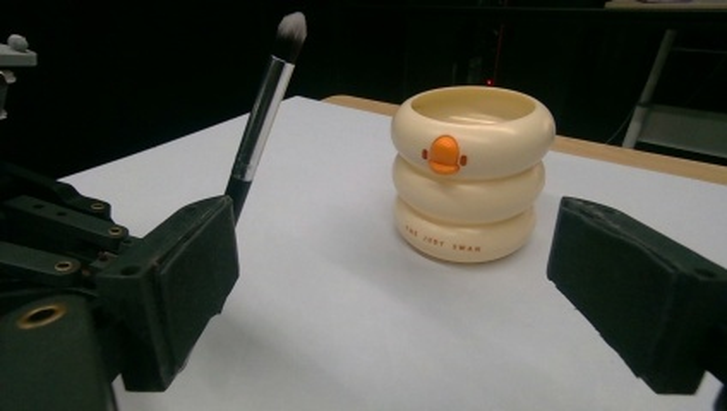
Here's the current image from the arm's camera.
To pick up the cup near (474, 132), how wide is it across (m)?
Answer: About 0.096 m
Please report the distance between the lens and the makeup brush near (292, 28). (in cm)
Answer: About 10.7 cm
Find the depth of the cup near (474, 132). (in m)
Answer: About 0.204 m
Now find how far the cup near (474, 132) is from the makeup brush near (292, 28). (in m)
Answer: About 0.127 m
